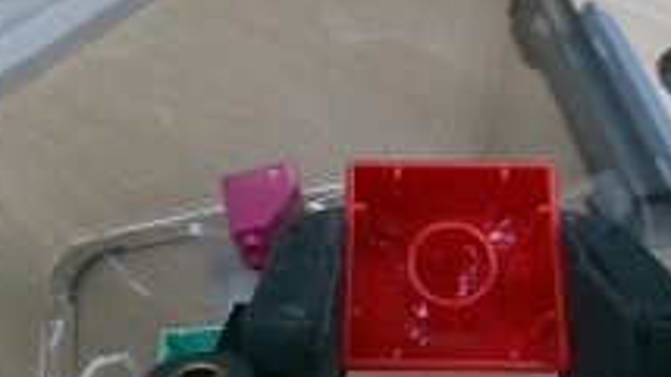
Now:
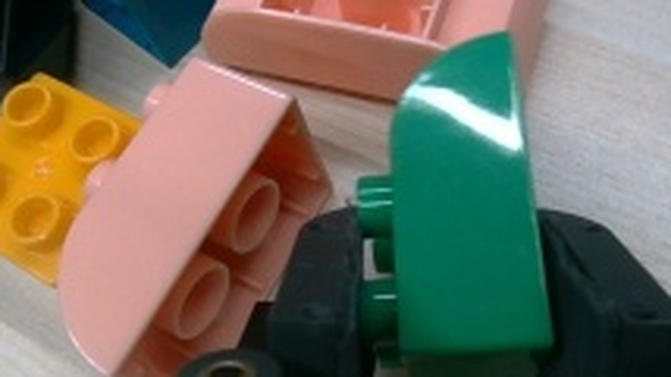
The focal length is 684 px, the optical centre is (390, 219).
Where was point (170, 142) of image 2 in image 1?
out of view
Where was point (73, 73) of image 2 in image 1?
out of view
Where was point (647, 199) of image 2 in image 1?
out of view
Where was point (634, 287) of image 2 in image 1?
on the gripper
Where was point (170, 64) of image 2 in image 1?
out of view
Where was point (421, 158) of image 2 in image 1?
out of view
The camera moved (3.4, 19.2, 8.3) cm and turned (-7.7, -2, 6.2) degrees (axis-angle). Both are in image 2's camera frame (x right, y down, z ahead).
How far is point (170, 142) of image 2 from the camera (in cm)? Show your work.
Match in image 1: out of view, so can't triangulate
Estimated depth ≈ 10.1 cm
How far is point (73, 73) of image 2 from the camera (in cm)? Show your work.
Match in image 1: out of view, so can't triangulate
Estimated depth ≈ 15.0 cm
